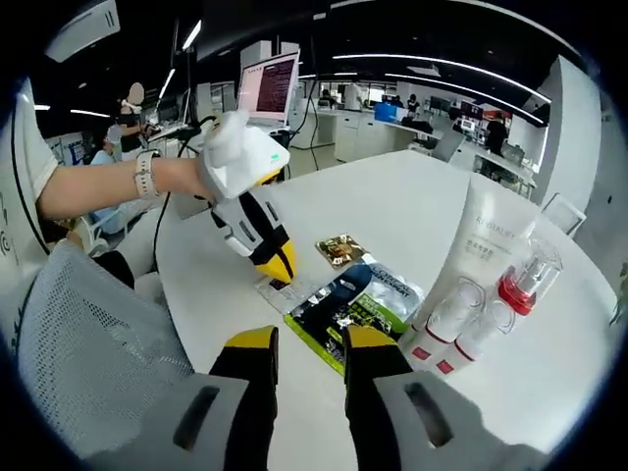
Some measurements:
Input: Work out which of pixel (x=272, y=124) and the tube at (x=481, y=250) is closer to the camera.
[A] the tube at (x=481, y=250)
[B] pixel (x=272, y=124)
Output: A
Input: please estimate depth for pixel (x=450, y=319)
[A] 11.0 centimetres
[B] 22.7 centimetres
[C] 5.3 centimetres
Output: A
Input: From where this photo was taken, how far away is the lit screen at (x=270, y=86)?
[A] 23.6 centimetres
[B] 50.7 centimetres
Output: B
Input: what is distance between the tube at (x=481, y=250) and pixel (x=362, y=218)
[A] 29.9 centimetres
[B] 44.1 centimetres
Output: A
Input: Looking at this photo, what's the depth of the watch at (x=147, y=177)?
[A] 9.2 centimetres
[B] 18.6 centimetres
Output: B
